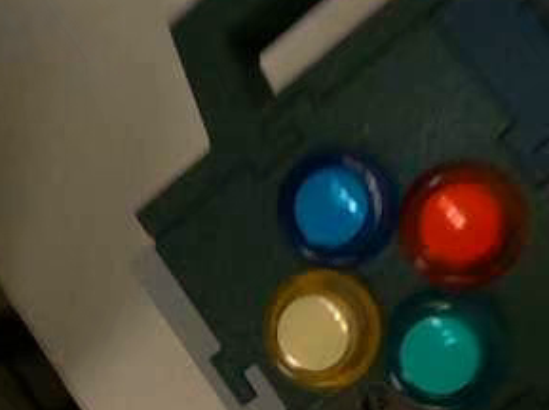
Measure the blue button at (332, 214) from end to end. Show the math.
Real span ≈ 2.2 cm
Opposite edges: (332, 166), (332, 249)
Span in pixels = 249 − 166 = 83 px
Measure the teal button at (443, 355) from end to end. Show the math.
Real span ≈ 2.1 cm
Opposite edges: (399, 355), (483, 355)
Span in pixels = 483 − 399 = 84 px
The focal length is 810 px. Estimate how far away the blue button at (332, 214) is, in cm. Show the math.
Depth = focal length × real span / span in pixels = 810 × 2.2 / 83 = 21.5 cm
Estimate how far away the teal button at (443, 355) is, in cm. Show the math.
Depth = focal length × real span / span in pixels = 810 × 2.1 / 84 = 20.2 cm
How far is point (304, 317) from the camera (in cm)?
21.6
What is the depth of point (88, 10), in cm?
26.1
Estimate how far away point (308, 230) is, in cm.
21.6
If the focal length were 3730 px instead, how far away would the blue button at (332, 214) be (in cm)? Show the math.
Depth = focal length × real span / span in pixels = 3730 × 2.2 / 83 = 98.9 cm
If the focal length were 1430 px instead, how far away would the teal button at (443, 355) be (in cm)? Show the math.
Depth = focal length × real span / span in pixels = 1430 × 2.1 / 84 = 35.8 cm
